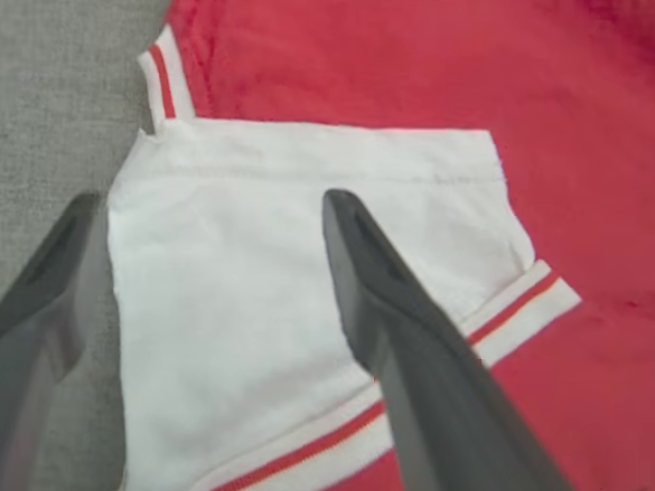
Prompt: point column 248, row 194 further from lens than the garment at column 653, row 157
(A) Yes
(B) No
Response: (B)

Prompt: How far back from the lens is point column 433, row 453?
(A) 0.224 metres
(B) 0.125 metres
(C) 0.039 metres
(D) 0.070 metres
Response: (D)

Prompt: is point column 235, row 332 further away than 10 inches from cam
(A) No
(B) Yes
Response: (A)

